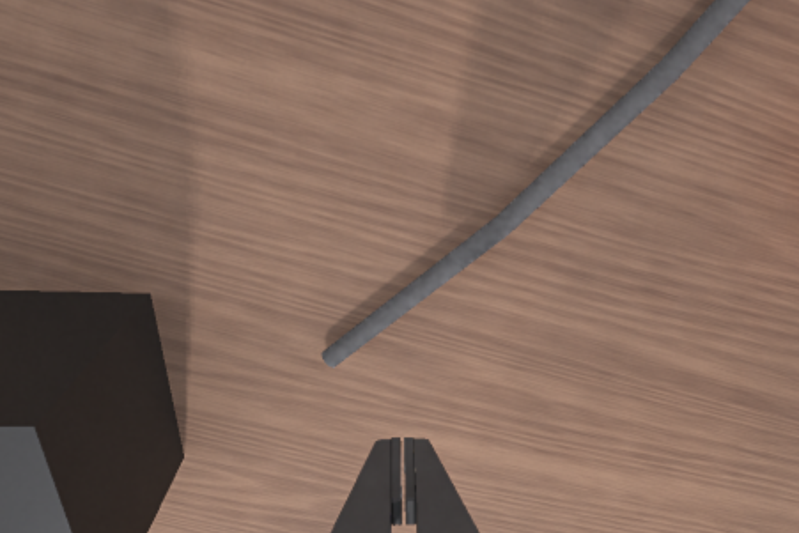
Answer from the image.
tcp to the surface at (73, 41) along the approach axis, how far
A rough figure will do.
3 cm.
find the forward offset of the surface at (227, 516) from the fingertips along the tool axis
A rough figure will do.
3 cm.
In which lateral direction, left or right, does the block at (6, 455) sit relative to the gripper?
Left.
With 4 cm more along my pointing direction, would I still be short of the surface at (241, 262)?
No.
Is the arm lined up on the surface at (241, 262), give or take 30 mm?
No.
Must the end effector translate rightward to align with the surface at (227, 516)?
No.
